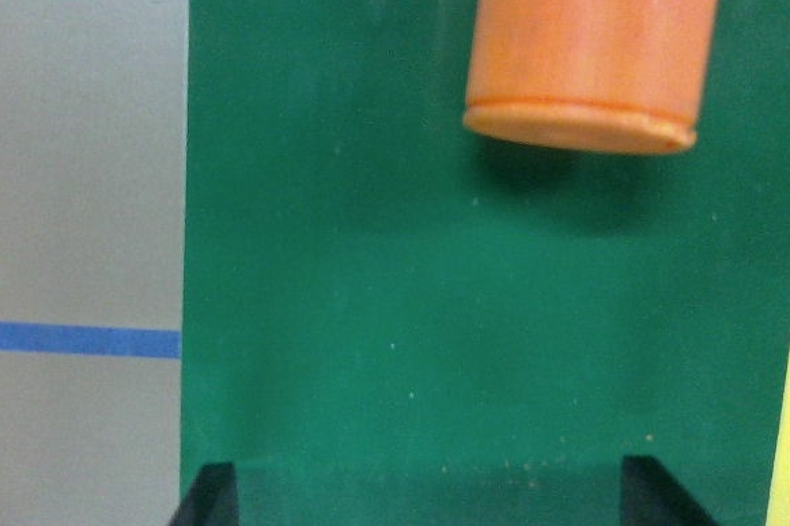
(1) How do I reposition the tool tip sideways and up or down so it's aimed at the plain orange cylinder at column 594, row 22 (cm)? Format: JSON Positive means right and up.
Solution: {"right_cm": 2.8, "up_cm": 10.3}
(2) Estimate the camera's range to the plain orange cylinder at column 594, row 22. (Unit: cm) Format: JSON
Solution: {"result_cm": 11.7}
